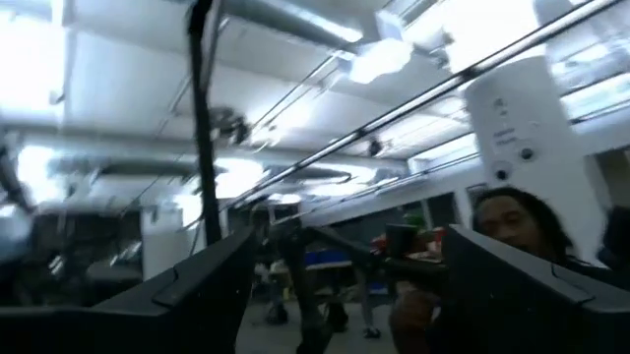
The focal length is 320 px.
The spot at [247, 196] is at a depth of 441.8 centimetres.
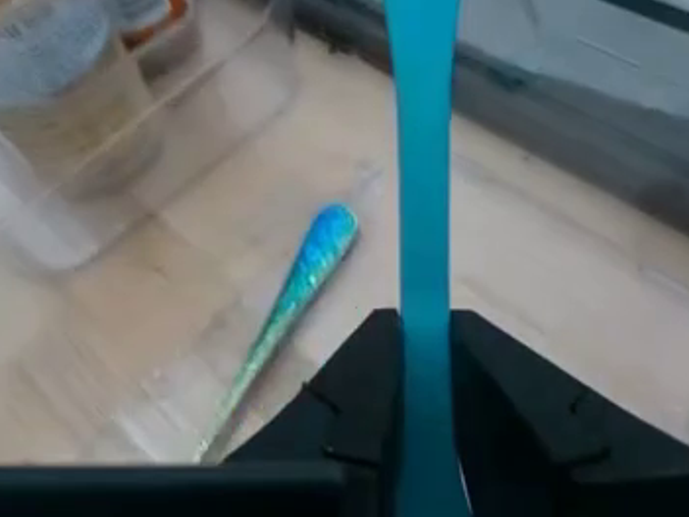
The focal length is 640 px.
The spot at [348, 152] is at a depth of 25.8 centimetres.
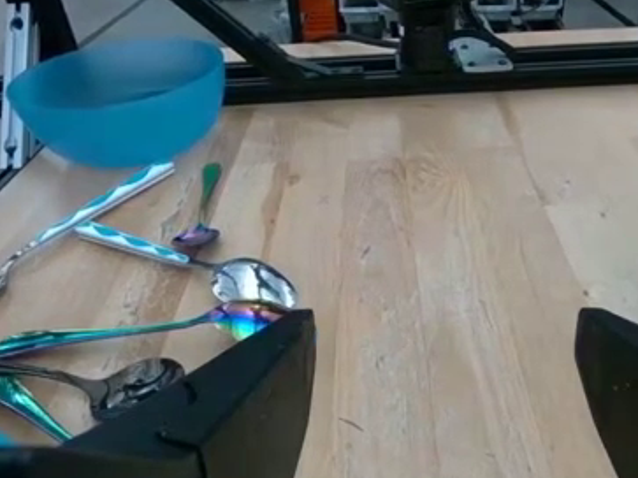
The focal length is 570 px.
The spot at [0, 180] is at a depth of 49.2 centimetres.
